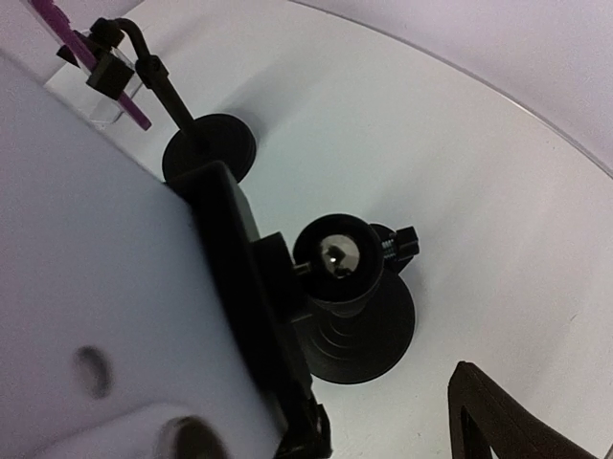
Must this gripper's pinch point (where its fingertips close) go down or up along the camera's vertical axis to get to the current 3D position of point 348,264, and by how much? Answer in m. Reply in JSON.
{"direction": "up", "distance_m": 0.042}

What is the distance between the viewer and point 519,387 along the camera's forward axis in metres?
0.227

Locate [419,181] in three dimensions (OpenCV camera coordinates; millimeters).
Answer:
(120, -50, 316)

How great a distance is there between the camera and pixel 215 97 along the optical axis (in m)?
0.405

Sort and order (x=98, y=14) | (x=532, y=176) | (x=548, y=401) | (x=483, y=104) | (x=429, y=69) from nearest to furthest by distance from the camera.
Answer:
(x=548, y=401), (x=532, y=176), (x=483, y=104), (x=429, y=69), (x=98, y=14)

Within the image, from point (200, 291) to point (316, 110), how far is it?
1.097 feet

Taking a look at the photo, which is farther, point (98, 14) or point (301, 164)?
point (98, 14)

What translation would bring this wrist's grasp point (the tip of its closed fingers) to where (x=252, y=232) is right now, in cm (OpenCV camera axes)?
(-1.4, -5.1, 0.4)

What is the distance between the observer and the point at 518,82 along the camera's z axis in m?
0.338

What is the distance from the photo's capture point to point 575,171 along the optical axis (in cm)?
29.2

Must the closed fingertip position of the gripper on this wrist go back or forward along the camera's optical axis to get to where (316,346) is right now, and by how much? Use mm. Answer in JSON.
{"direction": "forward", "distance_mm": 169}

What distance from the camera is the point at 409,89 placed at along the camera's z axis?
0.363m

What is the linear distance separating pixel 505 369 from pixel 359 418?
137mm

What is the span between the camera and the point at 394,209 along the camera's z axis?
0.309m

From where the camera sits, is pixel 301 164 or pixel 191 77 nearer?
pixel 301 164

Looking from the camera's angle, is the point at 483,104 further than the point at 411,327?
Yes

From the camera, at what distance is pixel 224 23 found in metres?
0.478

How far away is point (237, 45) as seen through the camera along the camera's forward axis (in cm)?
44.4

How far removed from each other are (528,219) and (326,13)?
16.62 inches

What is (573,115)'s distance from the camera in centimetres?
30.3

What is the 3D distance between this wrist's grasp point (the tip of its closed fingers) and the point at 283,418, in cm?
1.6

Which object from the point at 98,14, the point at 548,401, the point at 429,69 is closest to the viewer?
the point at 548,401

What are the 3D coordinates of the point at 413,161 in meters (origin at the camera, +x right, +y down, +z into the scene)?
(0.119, -0.072, 0.326)

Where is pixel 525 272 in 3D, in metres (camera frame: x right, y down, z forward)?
(0.217, 0.040, 0.265)

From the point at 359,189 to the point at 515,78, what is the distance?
276mm

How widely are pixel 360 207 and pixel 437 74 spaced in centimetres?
22.3

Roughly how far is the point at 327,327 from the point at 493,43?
0.393 metres
